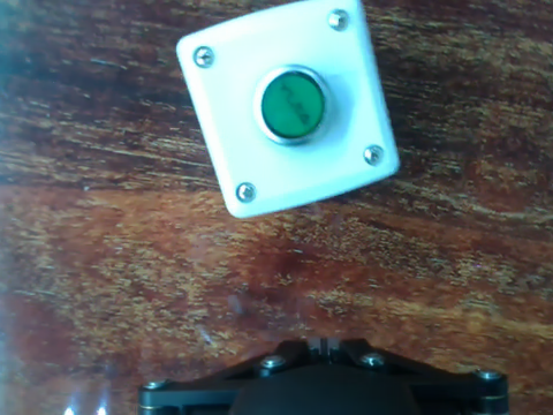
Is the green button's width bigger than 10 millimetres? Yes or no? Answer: Yes
